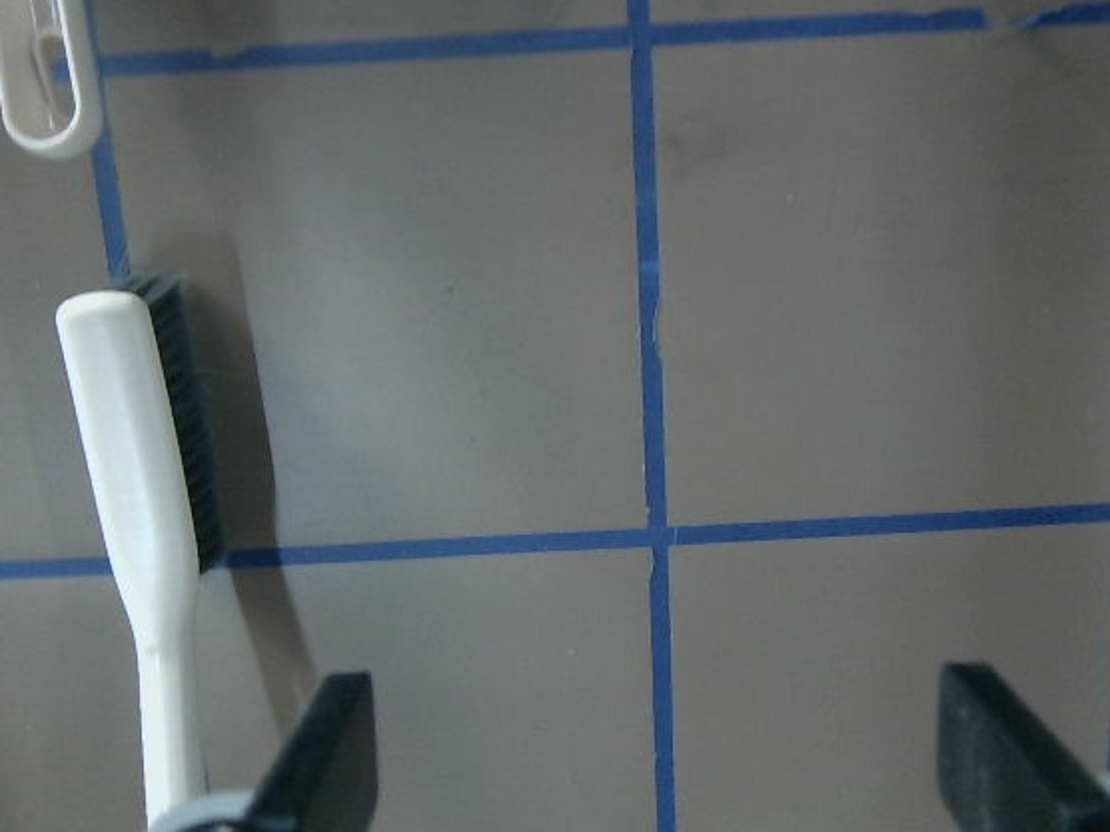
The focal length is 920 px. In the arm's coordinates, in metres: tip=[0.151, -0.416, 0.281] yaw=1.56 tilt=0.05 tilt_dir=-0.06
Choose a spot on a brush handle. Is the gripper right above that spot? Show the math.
Brush handle: at (106, 328)
Going straight down, the gripper lands at: (611, 389)
Gap right in the picture ~ -0.205 m
Gap up in the picture ~ 0.041 m
Picture right, in the arm's axes = (cos(yaw), sin(yaw)) = (cos(1.56), sin(1.56)) = (0.011, 1.000)
Picture up, in the arm's axes = (-sin(yaw), cos(yaw)) = (-1.000, 0.011)
Move = gap right * picture right + gap up * picture up = -0.205 * (0.011, 1.000) + 0.041 * (-1.000, 0.011) = (-0.043, -0.205) m
Goal = tip + move = (0.151, -0.416) + (-0.043, -0.205) = (0.108, -0.621) m
Distance to move = sqrt((-0.043)**2 + (-0.205)**2) = 0.209 m
Lined up (within 0.02 m)? 0.209 >= 0.02, so no
